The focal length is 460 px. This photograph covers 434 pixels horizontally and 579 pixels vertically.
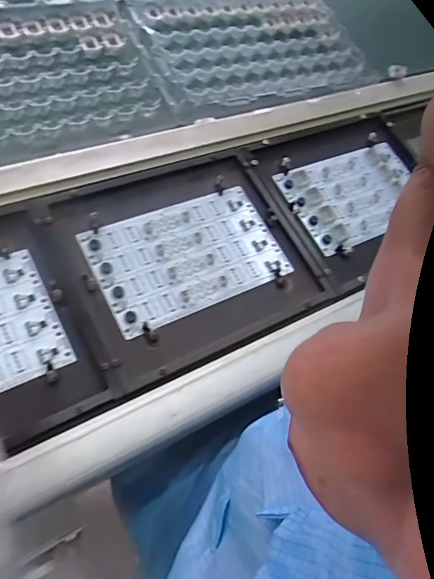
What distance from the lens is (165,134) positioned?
0.572m

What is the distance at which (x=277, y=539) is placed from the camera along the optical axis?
8.76 inches

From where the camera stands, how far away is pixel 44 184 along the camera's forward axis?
496 millimetres

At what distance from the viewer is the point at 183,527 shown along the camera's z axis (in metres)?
0.529

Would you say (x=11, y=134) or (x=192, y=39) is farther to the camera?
(x=192, y=39)

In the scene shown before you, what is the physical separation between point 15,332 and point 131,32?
432 mm

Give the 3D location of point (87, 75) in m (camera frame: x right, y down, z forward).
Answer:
(-0.159, -0.263, 0.566)

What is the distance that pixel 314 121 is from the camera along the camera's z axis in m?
0.662

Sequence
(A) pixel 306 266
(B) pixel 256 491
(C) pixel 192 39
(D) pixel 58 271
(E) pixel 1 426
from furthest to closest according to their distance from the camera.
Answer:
1. (C) pixel 192 39
2. (A) pixel 306 266
3. (D) pixel 58 271
4. (E) pixel 1 426
5. (B) pixel 256 491

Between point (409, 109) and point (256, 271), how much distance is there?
1.455ft

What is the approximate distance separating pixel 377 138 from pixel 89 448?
1.857 ft

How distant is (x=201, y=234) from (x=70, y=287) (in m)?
0.157

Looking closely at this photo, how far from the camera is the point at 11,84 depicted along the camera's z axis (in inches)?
20.62

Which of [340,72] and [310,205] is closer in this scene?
[310,205]

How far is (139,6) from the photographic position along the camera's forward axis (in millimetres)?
641

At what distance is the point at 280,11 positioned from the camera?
2.389ft

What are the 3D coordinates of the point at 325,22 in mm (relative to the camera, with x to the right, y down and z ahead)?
(177, -433, 747)

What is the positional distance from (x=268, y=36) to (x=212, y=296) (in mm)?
450

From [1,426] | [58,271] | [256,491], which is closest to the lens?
[256,491]

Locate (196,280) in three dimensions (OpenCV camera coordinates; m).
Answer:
(-0.023, -0.010, 0.500)

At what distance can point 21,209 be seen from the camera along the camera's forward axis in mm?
479

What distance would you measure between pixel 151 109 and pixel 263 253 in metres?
0.227

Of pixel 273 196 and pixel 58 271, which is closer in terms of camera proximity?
pixel 58 271
